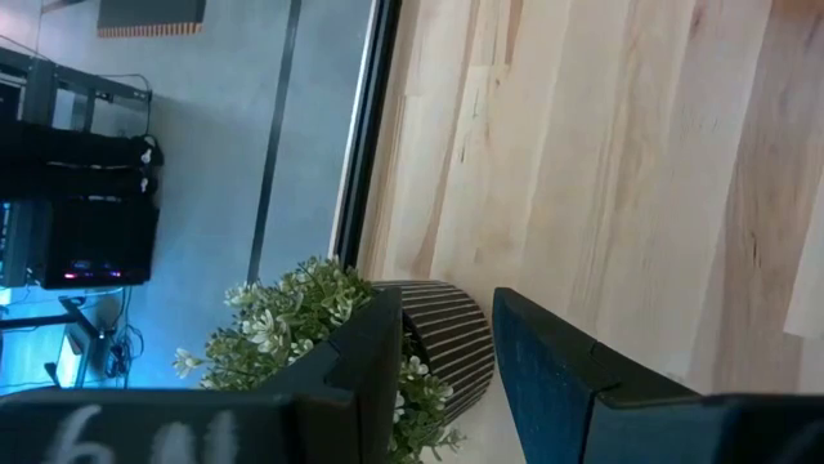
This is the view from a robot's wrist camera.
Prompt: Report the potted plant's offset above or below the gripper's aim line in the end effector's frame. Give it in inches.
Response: Down: 2.6 inches

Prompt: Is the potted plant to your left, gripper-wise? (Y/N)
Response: Y

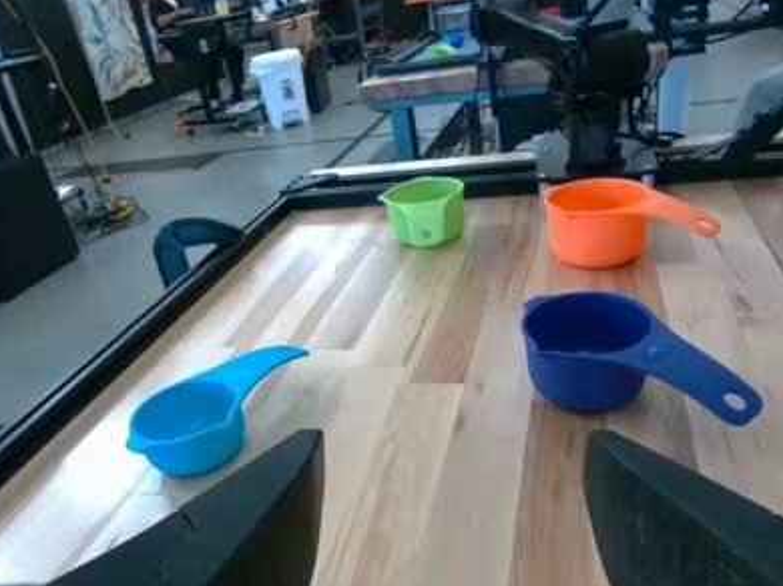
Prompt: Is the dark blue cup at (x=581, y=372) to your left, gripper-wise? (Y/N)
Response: N

